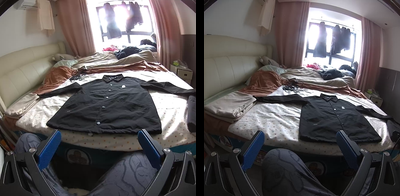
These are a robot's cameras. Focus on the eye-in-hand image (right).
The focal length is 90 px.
Say which is more distant from the camera: the dotted sheet at pixel (276, 117) or the cream headboard at pixel (223, 71). Answer: The cream headboard
Checking: how far is the dotted sheet at pixel (276, 117) from the cream headboard at pixel (223, 71) in inches? Answer: About 30.6 in
Depth to the spot at pixel (271, 172), please. Measure in inches. Answer: About 6.4 in
Which of the spot at pixel (336, 57) and the spot at pixel (377, 85) is the camera farther from? Answer: The spot at pixel (336, 57)
How far back from the lens is the spot at pixel (340, 45) in inches? Answer: About 74.6 in
